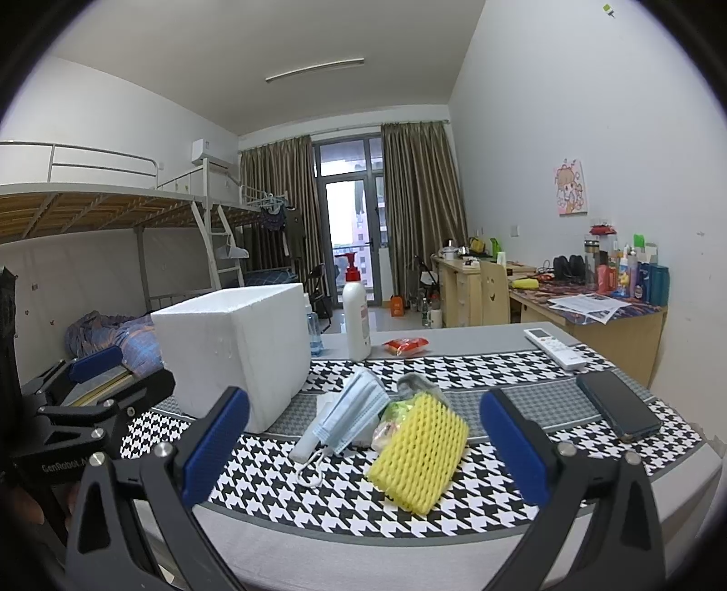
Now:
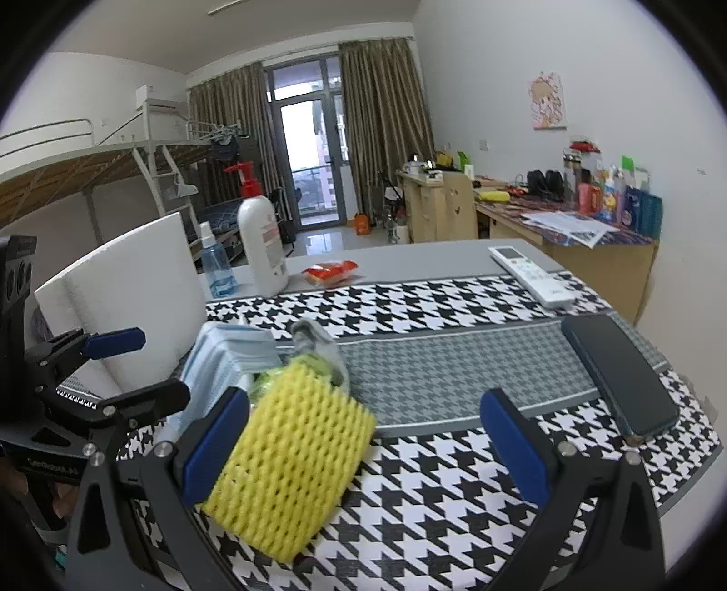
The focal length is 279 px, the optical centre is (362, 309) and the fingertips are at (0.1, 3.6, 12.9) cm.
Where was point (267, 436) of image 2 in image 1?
[417, 431]
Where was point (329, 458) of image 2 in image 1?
[448, 447]
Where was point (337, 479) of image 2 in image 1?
[452, 460]
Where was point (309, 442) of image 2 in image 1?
[438, 436]
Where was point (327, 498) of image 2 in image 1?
[448, 471]
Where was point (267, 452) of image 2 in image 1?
[417, 440]
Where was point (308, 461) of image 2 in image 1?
[438, 448]
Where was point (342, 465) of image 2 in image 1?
[455, 452]
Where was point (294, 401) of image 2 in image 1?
[428, 413]
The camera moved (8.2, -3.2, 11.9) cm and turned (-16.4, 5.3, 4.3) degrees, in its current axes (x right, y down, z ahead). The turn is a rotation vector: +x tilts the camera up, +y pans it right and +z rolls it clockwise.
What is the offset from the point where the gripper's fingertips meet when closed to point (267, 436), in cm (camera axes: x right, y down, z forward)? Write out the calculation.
In image 1: (417, 431)
Lens distortion: too large to triangulate
Depth: about 13.2 cm
Right of the camera: about -5.1 cm
Down from the camera: about 6.8 cm
Offset = (right, down, depth) - fingertips = (-5.1, 6.8, 13.2) - (0.1, 3.6, 12.9) = (-5.2, 3.2, 0.3) cm
Is that point where the fingertips would close? no
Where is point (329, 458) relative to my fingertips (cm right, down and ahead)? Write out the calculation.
In image 1: (448, 447)
Lens distortion: too large to triangulate
Depth: about 14.0 cm
Right of the camera: about -1.9 cm
Down from the camera: about 8.4 cm
Offset = (right, down, depth) - fingertips = (-1.9, 8.4, 14.0) - (0.1, 3.6, 12.9) = (-2.0, 4.8, 1.1) cm
Is that point where the fingertips would close? no
